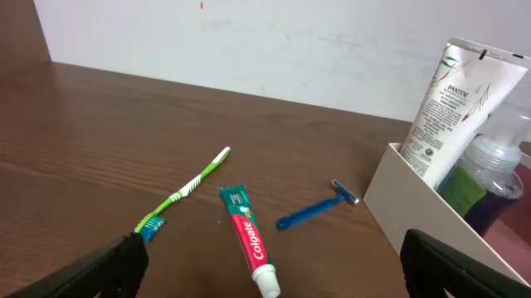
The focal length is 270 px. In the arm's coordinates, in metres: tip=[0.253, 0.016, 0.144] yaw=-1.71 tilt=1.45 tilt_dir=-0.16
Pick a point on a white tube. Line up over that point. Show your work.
White tube: at (479, 71)
Going straight down, the gripper lands: below the picture
Gap right in the picture ≈ 0.186 m
Gap up in the picture ≈ 0.177 m
Picture right, in the arm's axes = (cos(yaw), sin(yaw)) = (cos(-1.71), sin(-1.71)) = (-0.139, -0.990)
Picture up, in the arm's axes = (-sin(yaw), cos(yaw)) = (0.990, -0.139)
Move = gap right × picture right + gap up × picture up = 0.186 × (-0.139, -0.990) + 0.177 × (0.990, -0.139) = (0.149, -0.209) m
Target = tip + move = (0.253, 0.016) + (0.149, -0.209) = (0.402, -0.193) m
Distance to move = √(0.149² + (-0.209)²) = 0.257 m
Lined up before moving (within 0.02 m)? 0.257 ≥ 0.02, so no
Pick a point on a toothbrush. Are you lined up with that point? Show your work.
Toothbrush: at (152, 223)
Going straight down, the gripper lands: below the picture
Gap right in the picture ≈ -0.096 m
Gap up in the picture ≈ 0.129 m
Picture right, in the arm's axes = (cos(yaw), sin(yaw)) = (cos(-1.71), sin(-1.71)) = (-0.139, -0.990)
Picture up, in the arm's axes = (-sin(yaw), cos(yaw)) = (0.990, -0.139)
Move = gap right × picture right + gap up × picture up = -0.096 × (-0.139, -0.990) + 0.129 × (0.990, -0.139) = (0.141, 0.077) m
Target = tip + move = (0.253, 0.016) + (0.141, 0.077) = (0.394, 0.093) m
Distance to move = √(0.141² + 0.077²) = 0.161 m
Lined up (within 0.02 m)? 0.161 ≥ 0.02, so no
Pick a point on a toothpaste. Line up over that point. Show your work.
Toothpaste: at (233, 194)
Going straight down, the gripper lands: below the picture
Gap right in the picture ≈ -0.018 m
Gap up in the picture ≈ 0.180 m
Picture right, in the arm's axes = (cos(yaw), sin(yaw)) = (cos(-1.71), sin(-1.71)) = (-0.139, -0.990)
Picture up, in the arm's axes = (-sin(yaw), cos(yaw)) = (0.990, -0.139)
Move = gap right × picture right + gap up × picture up = -0.018 × (-0.139, -0.990) + 0.180 × (0.990, -0.139) = (0.181, -0.007) m
Target = tip + move = (0.253, 0.016) + (0.181, -0.007) = (0.434, 0.009) m
Distance to move = √(0.181² + (-0.007)²) = 0.181 m
Lined up before moving (within 0.02 m)? 0.181 ≥ 0.02, so no
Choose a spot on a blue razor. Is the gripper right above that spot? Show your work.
Blue razor: at (310, 211)
Going straight down, the gripper lands: below the picture
Gap right in the picture ≈ 0.077 m
Gap up in the picture ≈ 0.170 m
Picture right, in the arm's axes = (cos(yaw), sin(yaw)) = (cos(-1.71), sin(-1.71)) = (-0.139, -0.990)
Picture up, in the arm's axes = (-sin(yaw), cos(yaw)) = (0.990, -0.139)
Move = gap right × picture right + gap up × picture up = 0.077 × (-0.139, -0.990) + 0.170 × (0.990, -0.139) = (0.158, -0.100) m
Target = tip + move = (0.253, 0.016) + (0.158, -0.100) = (0.411, -0.084) m
Distance to move = √(0.158² + (-0.100)²) = 0.187 m
Lined up (within 0.02 m)? 0.187 ≥ 0.02, so no
